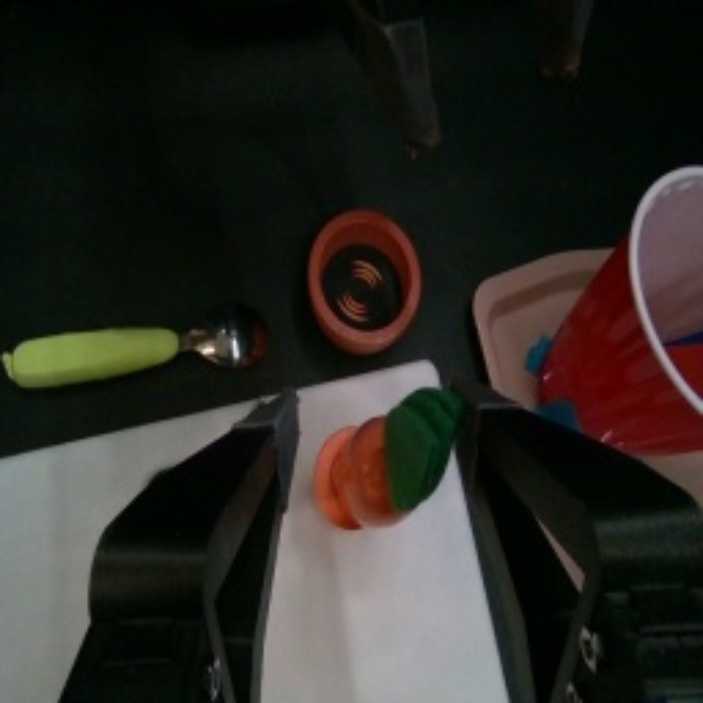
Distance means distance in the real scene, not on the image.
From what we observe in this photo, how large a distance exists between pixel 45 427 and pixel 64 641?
0.085m

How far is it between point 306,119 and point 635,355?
24.1 centimetres

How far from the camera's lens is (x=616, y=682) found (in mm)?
68

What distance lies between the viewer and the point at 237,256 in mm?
280

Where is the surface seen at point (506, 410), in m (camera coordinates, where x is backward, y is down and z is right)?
(-0.113, 0.012, 0.040)

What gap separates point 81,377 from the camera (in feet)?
0.780

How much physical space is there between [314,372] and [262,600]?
16.4 cm

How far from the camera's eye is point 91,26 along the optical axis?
0.315 metres

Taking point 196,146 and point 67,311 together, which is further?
point 196,146

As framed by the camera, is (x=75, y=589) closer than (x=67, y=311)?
Yes

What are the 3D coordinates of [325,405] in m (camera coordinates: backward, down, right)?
(-0.260, 0.025, -0.017)

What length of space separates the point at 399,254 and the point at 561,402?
11.6 centimetres

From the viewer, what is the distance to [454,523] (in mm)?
251

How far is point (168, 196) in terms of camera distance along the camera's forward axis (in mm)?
286

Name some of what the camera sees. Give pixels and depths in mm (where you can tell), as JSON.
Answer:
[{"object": "carrot", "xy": [383, 462]}, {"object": "small brown bowl", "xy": [366, 275], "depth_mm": 275}, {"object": "green-handled scoop", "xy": [122, 350], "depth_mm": 240}, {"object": "red cup", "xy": [638, 319], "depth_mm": 179}, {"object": "white board", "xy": [319, 616], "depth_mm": 228}]

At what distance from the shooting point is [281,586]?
0.754ft

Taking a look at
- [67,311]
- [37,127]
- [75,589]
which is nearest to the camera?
[75,589]

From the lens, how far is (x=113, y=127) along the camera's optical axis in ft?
0.968
